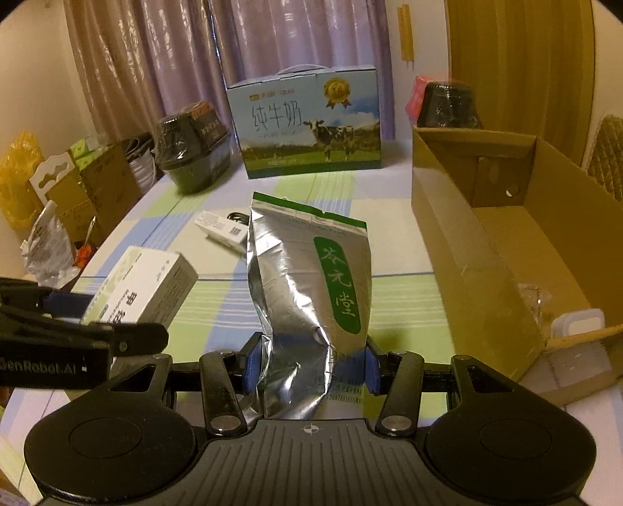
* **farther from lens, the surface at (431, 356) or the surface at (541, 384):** the surface at (431, 356)
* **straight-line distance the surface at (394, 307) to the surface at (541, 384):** 18.5cm
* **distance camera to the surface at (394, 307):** 30.0cm
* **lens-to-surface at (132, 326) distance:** 13.2cm
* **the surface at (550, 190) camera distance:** 30.3cm
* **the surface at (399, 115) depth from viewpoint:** 118.6cm
